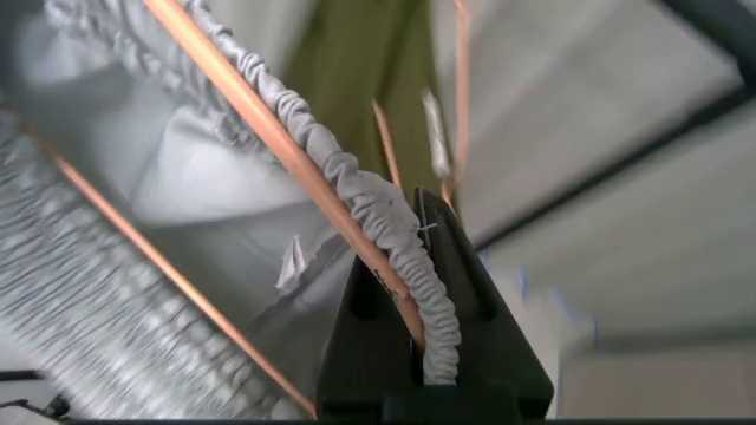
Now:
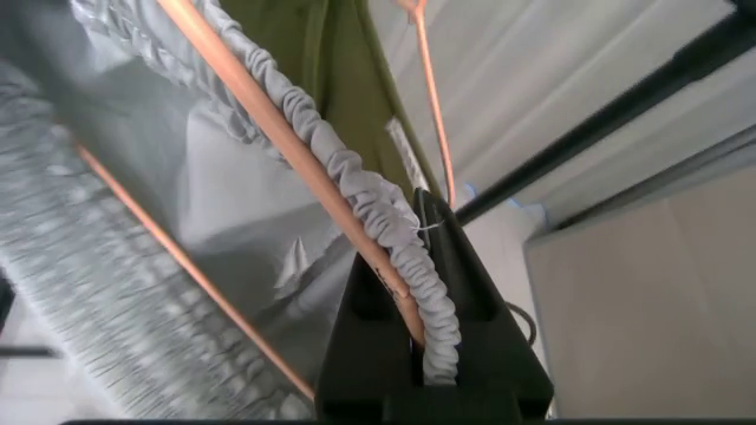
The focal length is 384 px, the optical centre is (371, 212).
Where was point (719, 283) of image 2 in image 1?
out of view
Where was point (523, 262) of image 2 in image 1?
[559, 368]
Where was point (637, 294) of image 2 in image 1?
out of view
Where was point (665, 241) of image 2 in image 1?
[729, 393]
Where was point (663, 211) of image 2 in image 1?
[733, 359]
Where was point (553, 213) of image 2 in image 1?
[606, 329]
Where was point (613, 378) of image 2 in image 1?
out of view
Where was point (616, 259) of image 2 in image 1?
[664, 395]
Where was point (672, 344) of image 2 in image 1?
out of view
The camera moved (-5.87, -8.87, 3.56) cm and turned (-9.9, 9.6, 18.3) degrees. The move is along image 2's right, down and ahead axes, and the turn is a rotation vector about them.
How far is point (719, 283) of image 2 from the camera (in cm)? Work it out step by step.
Match in image 1: out of view, so can't triangulate
Estimated depth ≈ 99.9 cm
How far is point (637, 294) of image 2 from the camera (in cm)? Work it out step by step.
Match in image 1: out of view, so can't triangulate
Estimated depth ≈ 119.0 cm
